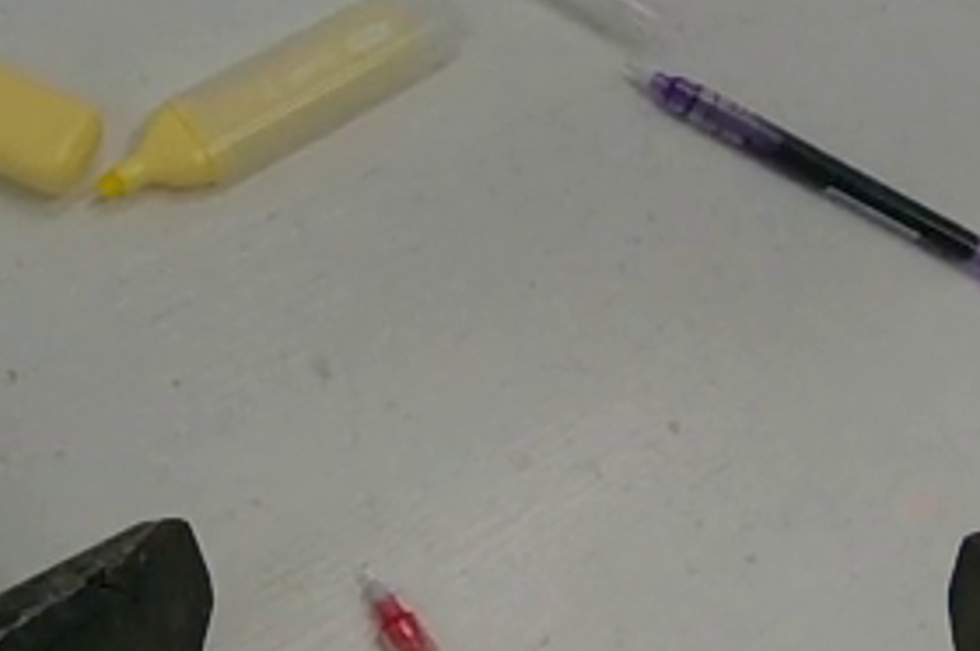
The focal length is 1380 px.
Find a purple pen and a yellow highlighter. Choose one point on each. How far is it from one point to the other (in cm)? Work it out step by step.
Purple pen: at (684, 96), depth ≈ 37.7 cm
Yellow highlighter: at (372, 50), depth ≈ 35.3 cm
Gap across the image ≈ 8.1 cm
Depth gap = 37.7 - 35.3 = 2.4 cm
Straight-line distance = √(gap across the image² + depth gap²) = √(8.1² + 2.4²) = 8.4 cm
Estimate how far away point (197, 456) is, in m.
0.317
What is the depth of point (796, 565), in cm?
35.0
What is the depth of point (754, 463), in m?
0.356
